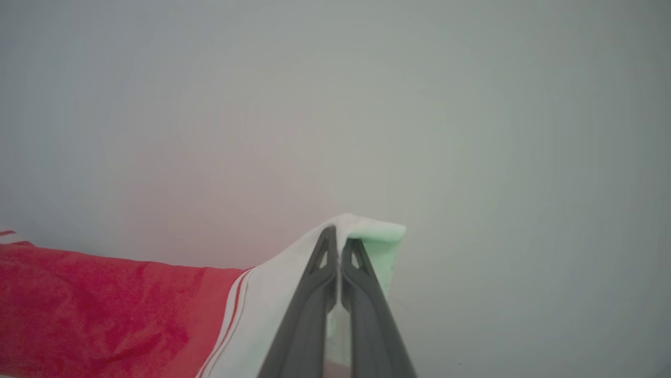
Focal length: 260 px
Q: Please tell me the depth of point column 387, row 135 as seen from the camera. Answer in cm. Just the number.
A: 20
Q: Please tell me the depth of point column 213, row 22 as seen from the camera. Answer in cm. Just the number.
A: 19
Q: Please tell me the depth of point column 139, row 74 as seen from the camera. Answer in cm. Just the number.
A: 22
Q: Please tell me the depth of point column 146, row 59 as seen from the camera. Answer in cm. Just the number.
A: 21
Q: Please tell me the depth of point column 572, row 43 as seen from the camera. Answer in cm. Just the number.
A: 18
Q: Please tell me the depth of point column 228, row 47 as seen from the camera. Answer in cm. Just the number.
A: 19
